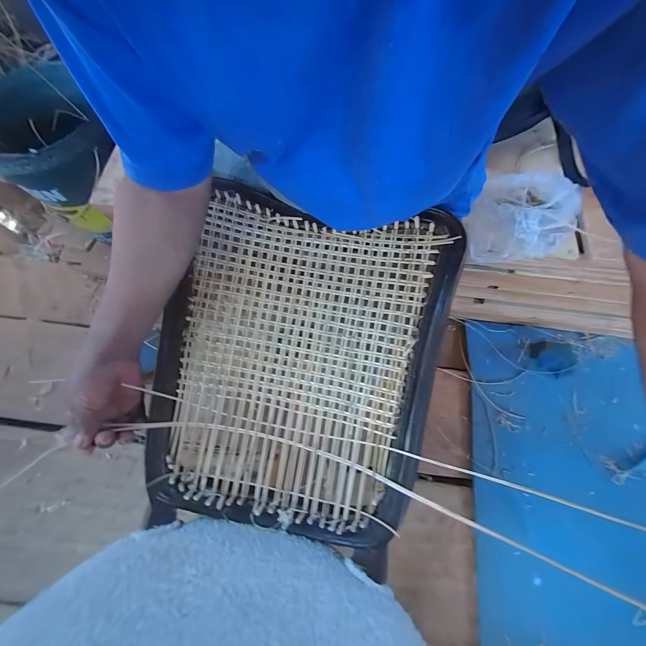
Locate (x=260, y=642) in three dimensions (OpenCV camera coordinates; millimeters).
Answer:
(-56, 284, 242)

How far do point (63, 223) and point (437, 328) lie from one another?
3.612ft

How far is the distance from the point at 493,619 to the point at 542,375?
0.527 meters

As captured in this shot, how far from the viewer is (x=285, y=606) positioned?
0.905 feet

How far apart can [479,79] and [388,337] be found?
266mm

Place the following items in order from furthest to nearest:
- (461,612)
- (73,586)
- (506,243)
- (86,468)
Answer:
(86,468)
(461,612)
(506,243)
(73,586)

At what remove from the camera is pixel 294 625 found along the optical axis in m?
0.260

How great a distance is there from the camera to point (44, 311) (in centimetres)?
80.5

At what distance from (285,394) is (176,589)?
223mm

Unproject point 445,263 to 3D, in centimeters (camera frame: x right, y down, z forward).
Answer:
(16.1, -7.8, 35.8)

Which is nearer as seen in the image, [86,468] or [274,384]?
[274,384]

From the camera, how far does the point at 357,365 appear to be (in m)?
0.380

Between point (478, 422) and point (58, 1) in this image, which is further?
point (478, 422)

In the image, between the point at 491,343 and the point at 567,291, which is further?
the point at 491,343

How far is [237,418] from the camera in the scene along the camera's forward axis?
15.32 inches

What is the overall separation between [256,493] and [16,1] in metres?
1.430

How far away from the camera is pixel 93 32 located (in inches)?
7.31

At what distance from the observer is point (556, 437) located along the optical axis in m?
0.653

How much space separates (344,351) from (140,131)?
12.67 inches

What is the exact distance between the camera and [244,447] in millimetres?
389

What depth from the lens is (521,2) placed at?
0.132 metres

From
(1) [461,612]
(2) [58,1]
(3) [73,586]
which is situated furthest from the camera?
(1) [461,612]

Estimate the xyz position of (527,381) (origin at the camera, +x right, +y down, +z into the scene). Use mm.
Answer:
(518, 148, 689)
